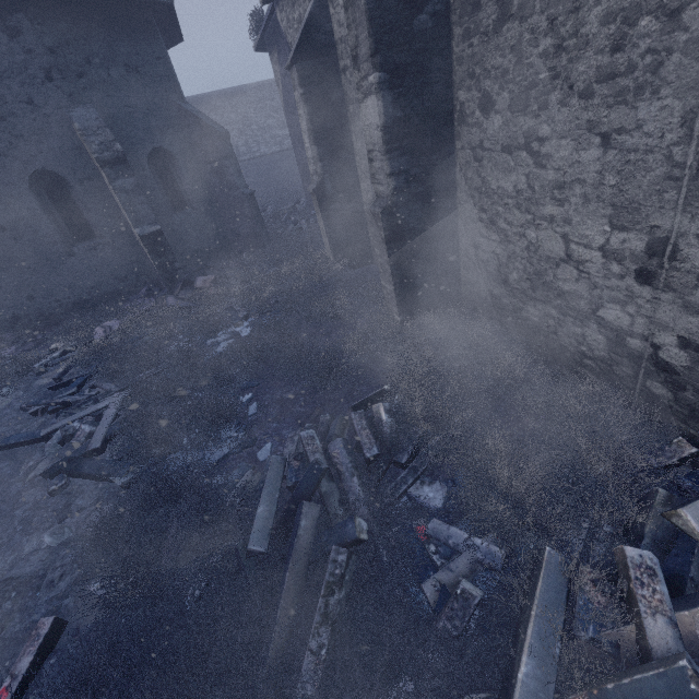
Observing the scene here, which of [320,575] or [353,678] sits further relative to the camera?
[320,575]

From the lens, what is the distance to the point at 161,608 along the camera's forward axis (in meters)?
3.23

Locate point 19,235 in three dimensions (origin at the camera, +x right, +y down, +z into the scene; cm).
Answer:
(-897, -310, 948)

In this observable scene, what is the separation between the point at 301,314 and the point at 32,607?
5.71 meters

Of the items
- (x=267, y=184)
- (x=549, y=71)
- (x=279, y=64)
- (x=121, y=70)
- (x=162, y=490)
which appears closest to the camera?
(x=549, y=71)

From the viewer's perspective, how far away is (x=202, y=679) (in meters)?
2.51

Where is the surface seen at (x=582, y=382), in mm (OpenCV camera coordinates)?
(2830, 404, 4242)

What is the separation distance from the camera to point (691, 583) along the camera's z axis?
7.89 ft

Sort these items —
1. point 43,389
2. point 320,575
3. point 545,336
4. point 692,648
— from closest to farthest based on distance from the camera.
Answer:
1. point 692,648
2. point 320,575
3. point 545,336
4. point 43,389

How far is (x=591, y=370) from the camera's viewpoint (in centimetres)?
405

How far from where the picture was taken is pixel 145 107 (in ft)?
33.0

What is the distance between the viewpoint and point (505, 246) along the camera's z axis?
469cm

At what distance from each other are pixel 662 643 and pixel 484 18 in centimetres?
560

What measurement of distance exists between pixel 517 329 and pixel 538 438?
1.81 metres

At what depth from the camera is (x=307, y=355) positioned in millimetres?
6242

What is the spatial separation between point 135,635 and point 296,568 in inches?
59.1

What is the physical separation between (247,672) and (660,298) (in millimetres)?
4432

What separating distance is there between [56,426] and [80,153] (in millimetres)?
7469

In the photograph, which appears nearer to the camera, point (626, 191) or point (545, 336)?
point (626, 191)

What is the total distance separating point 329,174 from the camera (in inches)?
338

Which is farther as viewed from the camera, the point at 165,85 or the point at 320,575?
the point at 165,85

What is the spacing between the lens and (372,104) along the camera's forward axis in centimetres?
448

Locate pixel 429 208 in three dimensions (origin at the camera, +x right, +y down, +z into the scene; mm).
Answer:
(1207, -2126, 5254)
